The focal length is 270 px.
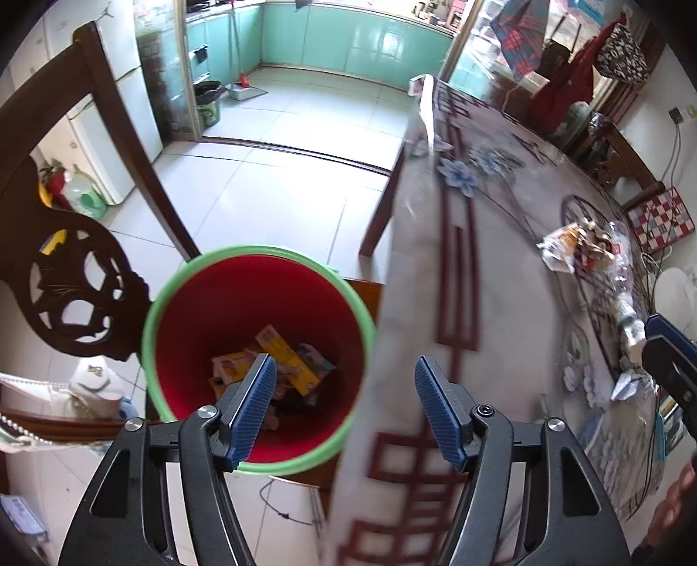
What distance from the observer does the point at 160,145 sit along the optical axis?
1.17 metres

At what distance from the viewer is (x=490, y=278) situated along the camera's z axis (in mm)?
228

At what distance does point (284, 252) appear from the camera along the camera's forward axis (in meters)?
0.30

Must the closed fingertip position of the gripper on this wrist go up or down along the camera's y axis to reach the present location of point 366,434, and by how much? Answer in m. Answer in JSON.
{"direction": "down", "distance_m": 0.072}

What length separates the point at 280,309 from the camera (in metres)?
0.39

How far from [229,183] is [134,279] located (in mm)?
1031

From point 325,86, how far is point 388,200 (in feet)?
5.60

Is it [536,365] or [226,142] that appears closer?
[536,365]

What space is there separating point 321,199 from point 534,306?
110.6 cm

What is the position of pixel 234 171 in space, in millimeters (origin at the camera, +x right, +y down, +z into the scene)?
(-562, -592, 1205)

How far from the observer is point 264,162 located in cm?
125.6

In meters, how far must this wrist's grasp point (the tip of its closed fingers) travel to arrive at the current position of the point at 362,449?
0.09

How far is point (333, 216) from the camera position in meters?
1.17

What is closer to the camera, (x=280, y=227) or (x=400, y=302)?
(x=400, y=302)

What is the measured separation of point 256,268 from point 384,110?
1972 mm

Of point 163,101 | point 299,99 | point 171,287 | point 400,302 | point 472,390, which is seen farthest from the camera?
point 299,99

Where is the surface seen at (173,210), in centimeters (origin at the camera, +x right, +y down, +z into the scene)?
(-26.5, -11.9, 34.3)

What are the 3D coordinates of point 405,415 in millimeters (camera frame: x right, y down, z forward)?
(43, 90, 168)

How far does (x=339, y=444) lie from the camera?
208 mm

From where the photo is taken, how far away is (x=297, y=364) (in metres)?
0.40

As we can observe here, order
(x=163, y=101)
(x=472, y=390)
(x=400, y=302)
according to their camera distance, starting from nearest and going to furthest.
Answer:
(x=472, y=390), (x=400, y=302), (x=163, y=101)

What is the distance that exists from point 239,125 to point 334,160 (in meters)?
0.70

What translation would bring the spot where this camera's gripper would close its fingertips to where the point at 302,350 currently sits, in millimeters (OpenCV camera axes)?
(-69, 72, 300)

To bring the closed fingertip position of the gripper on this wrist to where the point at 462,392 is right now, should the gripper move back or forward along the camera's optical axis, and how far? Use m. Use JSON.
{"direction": "back", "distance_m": 0.043}

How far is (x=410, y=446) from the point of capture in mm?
157

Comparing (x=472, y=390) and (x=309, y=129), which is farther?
(x=309, y=129)

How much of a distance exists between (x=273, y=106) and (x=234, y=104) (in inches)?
12.14
